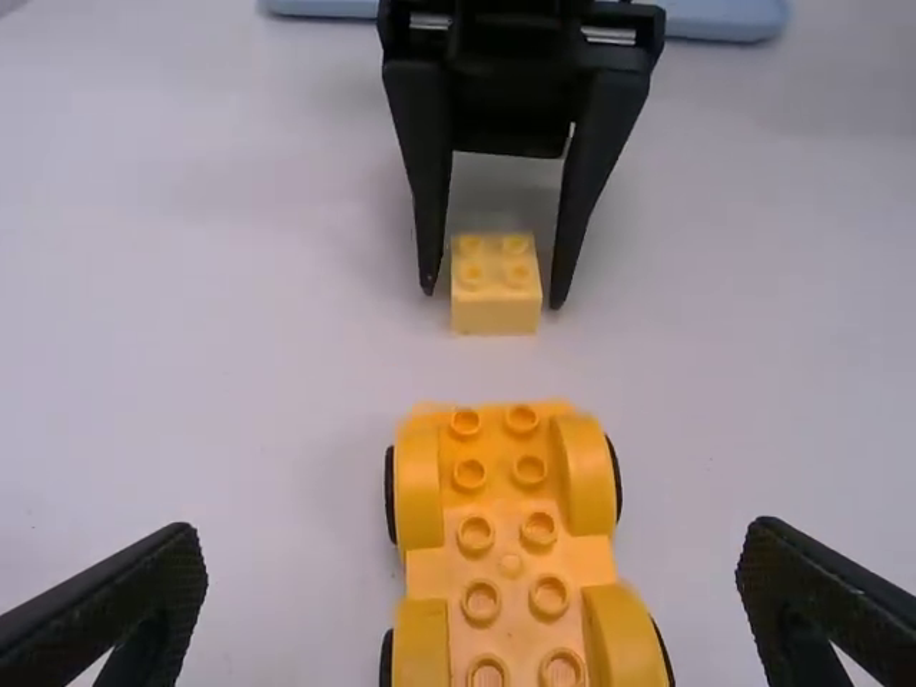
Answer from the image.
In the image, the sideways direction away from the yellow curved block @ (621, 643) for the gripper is left.
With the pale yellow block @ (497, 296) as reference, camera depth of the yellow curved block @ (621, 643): closer.
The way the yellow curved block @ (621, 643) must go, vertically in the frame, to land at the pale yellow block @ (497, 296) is up.
